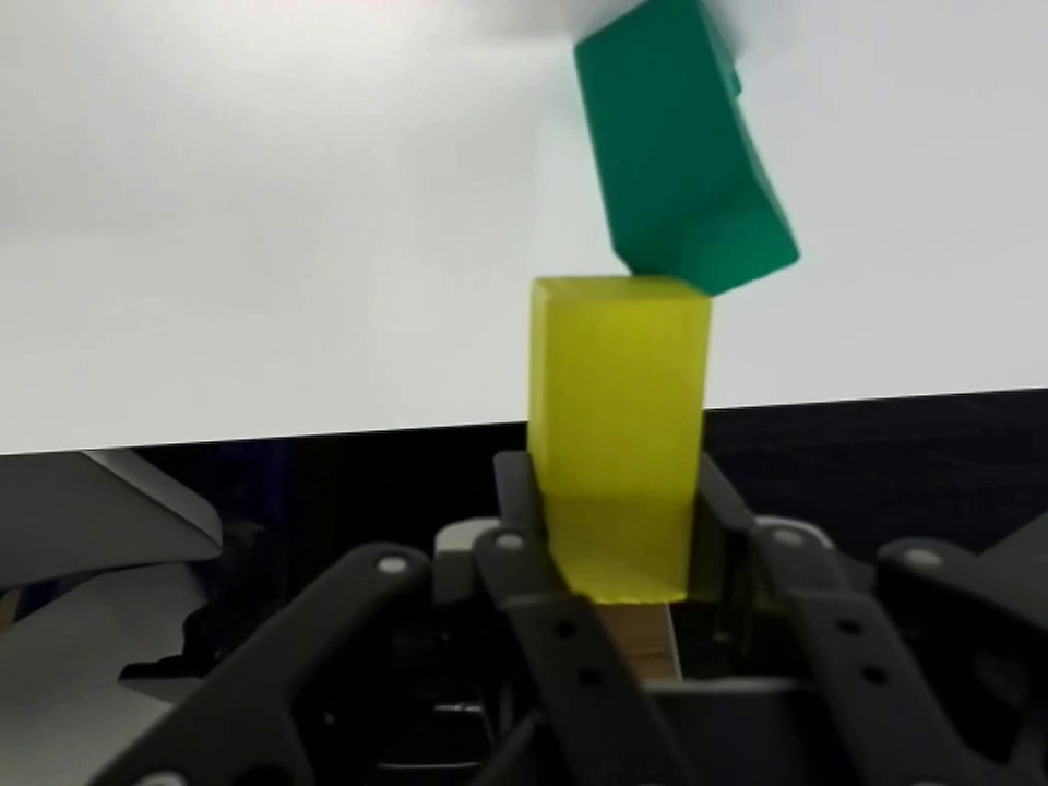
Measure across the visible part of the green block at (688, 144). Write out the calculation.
Physical span: about 3.0 cm
Edges: (598, 176), (746, 125)
Span in pixels = sqrt((746 - 598)^2 + (176 - 125)^2) = 157 px
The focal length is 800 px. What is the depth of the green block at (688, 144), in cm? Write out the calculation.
Distance = focal length * physical span / span in pixels = 800 * 3.0 / 157 = 15.3 cm
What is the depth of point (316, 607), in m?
0.108
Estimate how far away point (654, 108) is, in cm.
16.6
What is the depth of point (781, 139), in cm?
21.7
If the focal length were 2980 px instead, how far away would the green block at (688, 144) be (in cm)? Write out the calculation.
Distance = focal length * physical span / span in pixels = 2980 * 3.0 / 157 = 56.9 cm
